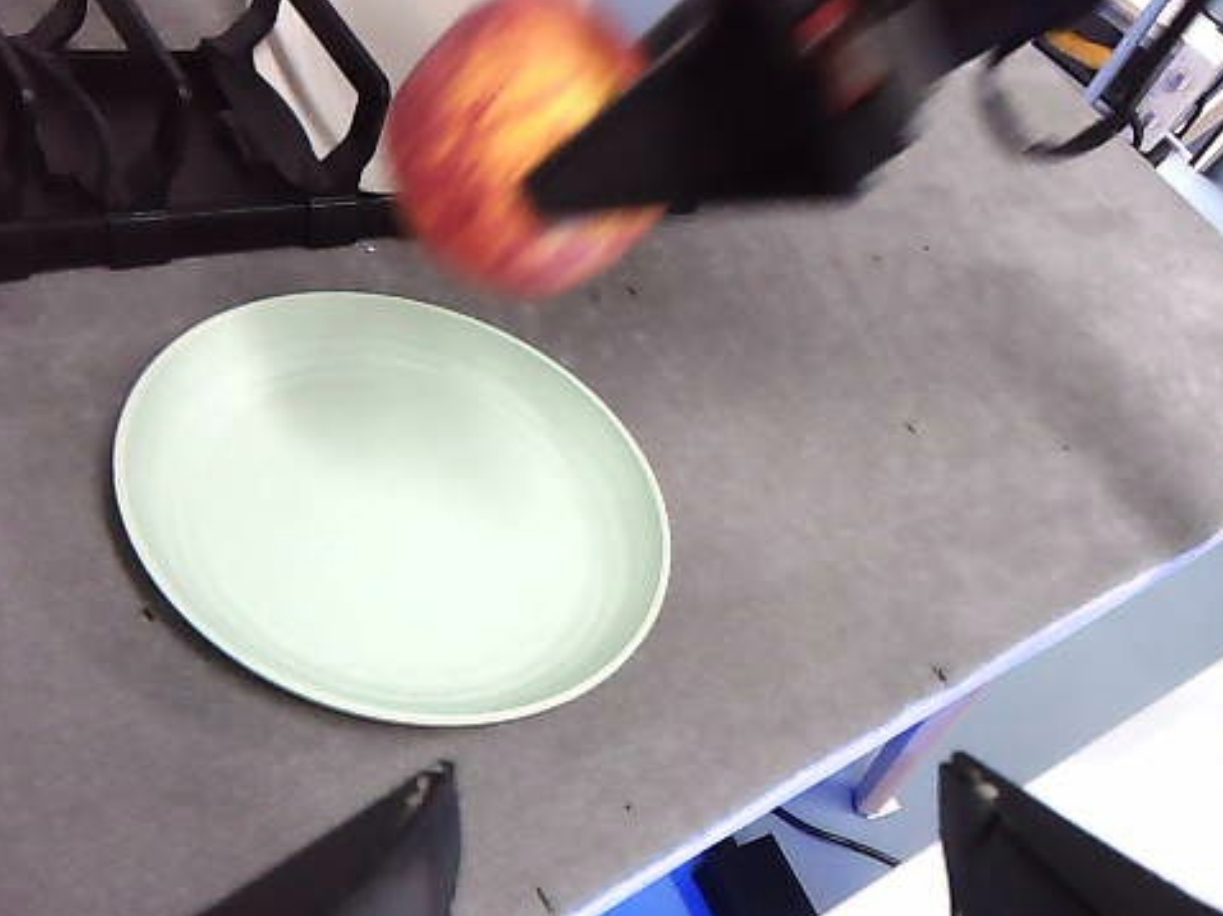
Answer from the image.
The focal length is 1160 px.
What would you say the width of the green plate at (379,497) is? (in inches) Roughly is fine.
approximately 8 inches

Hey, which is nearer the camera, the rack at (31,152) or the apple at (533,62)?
the apple

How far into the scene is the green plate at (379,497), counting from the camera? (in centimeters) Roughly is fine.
approximately 44 centimeters

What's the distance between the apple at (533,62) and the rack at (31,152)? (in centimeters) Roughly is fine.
approximately 30 centimeters

